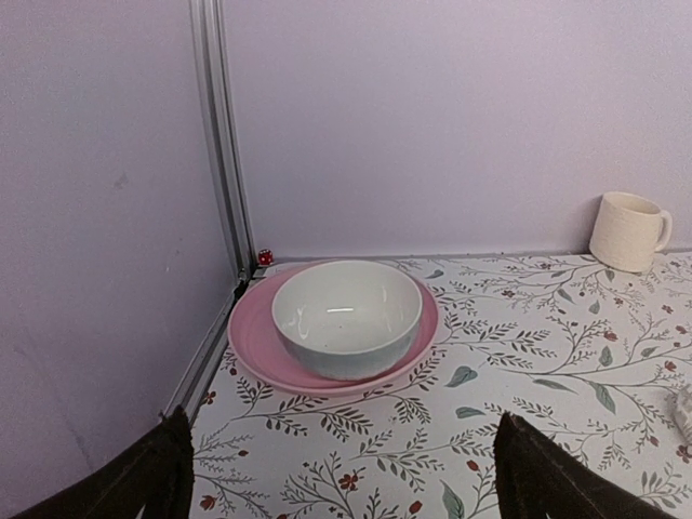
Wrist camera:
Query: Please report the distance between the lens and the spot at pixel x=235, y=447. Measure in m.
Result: 0.242 meters
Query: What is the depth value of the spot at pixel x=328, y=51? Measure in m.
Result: 0.400 meters
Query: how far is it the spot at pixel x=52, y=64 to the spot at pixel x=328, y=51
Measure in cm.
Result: 31.0 centimeters
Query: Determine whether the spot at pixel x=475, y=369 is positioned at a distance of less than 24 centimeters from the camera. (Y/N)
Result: N
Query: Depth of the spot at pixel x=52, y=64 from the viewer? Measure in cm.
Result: 17.8 centimeters
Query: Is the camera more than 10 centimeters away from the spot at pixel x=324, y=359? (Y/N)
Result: Y
